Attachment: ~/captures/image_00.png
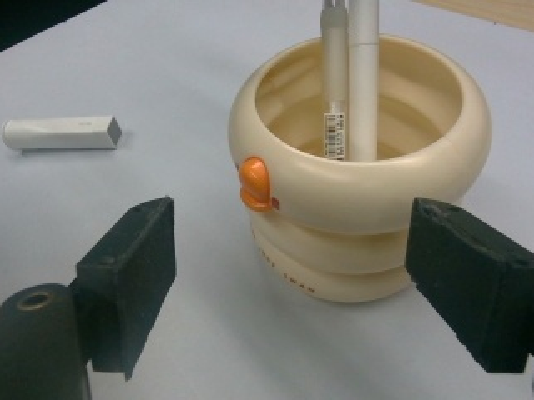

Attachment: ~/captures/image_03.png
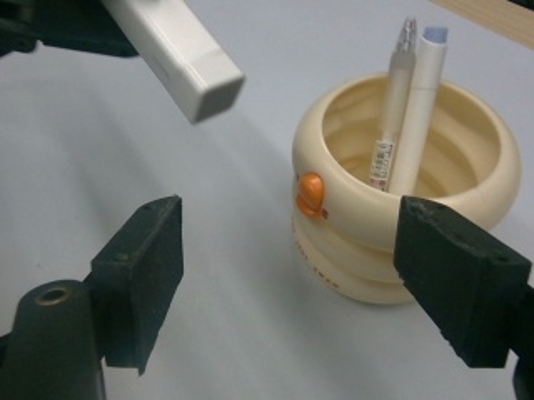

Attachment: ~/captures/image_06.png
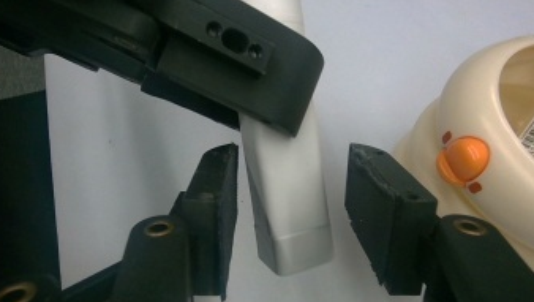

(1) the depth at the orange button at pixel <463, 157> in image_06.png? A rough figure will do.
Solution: 0.13 metres
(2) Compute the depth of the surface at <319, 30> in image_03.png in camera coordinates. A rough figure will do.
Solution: 0.39 metres
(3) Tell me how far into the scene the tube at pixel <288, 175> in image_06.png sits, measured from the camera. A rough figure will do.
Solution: 0.11 metres
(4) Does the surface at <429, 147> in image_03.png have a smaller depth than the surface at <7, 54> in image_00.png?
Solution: Yes
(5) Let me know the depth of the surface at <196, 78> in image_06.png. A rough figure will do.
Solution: 0.08 metres
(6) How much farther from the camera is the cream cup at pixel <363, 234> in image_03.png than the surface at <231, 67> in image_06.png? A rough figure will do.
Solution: 0.08 metres
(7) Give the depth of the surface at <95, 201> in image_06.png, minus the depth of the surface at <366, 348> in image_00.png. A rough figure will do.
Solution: 0.03 metres
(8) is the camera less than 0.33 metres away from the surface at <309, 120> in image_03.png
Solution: Yes
